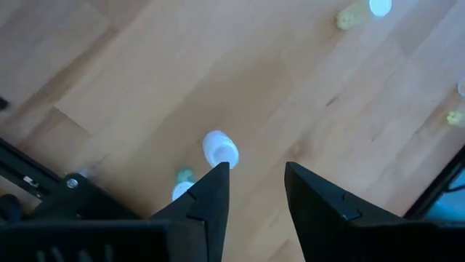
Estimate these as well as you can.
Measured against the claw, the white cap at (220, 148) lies left.
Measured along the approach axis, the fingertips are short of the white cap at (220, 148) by 12 centimeters.
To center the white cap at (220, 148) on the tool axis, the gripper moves 2 centimeters left and 4 centimeters down.
